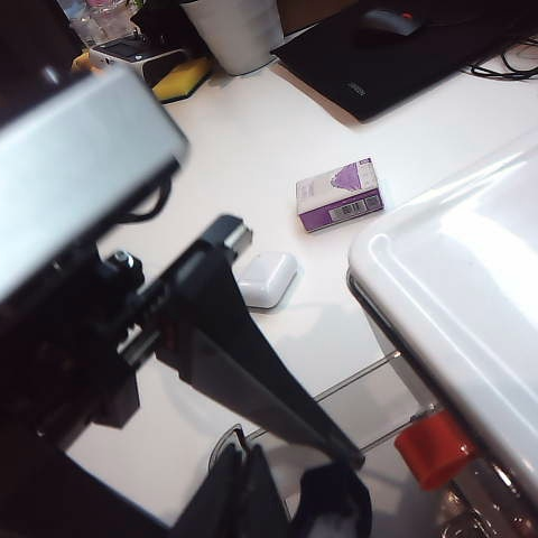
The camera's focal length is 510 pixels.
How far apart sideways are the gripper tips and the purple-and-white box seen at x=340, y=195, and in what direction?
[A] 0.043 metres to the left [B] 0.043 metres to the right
B
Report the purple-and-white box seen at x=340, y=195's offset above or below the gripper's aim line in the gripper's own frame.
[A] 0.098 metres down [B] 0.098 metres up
A
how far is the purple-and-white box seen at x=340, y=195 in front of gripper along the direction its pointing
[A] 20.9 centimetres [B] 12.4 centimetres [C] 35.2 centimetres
C
